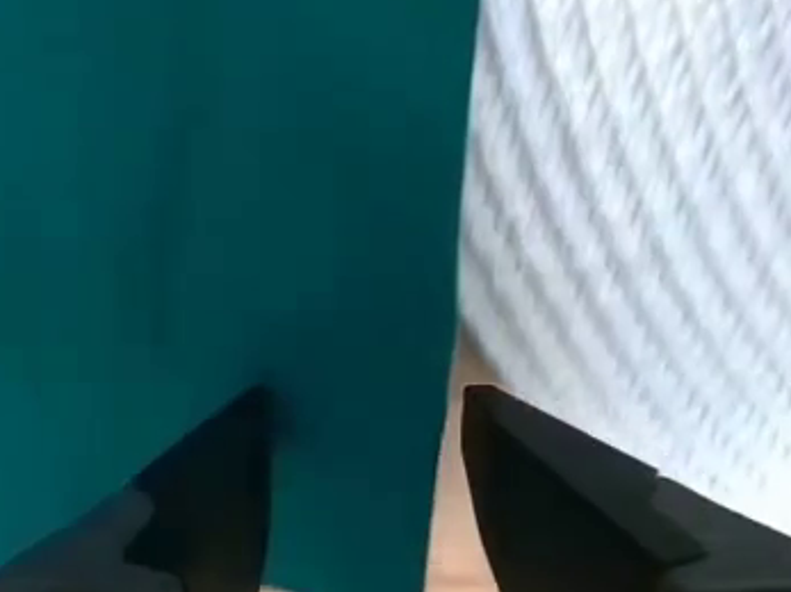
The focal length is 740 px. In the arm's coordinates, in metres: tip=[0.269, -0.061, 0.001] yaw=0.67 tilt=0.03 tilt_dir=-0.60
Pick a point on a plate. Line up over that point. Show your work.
Plate: pixel (753, 169)
Where the gripper would land: (367, 399)
Gap right in the image ≈ 0.050 m
Gap up in the image ≈ 0.037 m
Image right, in the arm's axes = (cos(yaw), sin(yaw)) = (cos(0.67), sin(0.67)) = (0.784, 0.621)
Image up, in the arm's axes = (-sin(yaw), cos(yaw)) = (-0.621, 0.784)
Move = gap right · image right + gap up · image up = 0.050 · (0.784, 0.621) + 0.037 · (-0.621, 0.784) = (0.016, 0.060) m
New position = tip + move = (0.269, -0.061) + (0.016, 0.060) = (0.285, -0.001) m
Distance to move = √(0.016² + 0.060²) = 0.062 m
Lined up before the move (within 0.02 m)? 0.062 ≥ 0.02, so no
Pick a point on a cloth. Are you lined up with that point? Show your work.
Cloth: pixel (23, 169)
Where the gripper would land: (367, 399)
Gap right in the image ≈ -0.050 m
Gap up in the image ≈ 0.036 m
Image right, in the arm's axes = (cos(yaw), sin(yaw)) = (cos(0.67), sin(0.67)) = (0.784, 0.621)
Image up, in the arm's axes = (-sin(yaw), cos(yaw)) = (-0.621, 0.784)
Move = gap right · image right + gap up · image up = -0.050 · (0.784, 0.621) + 0.036 · (-0.621, 0.784) = (-0.062, -0.003) m
New position = tip + move = (0.269, -0.061) + (-0.062, -0.003) = (0.207, -0.064) m
Distance to move = √((-0.062)² + (-0.003)²) = 0.062 m
Lined up (within 0.02 m)? 0.062 ≥ 0.02, so no
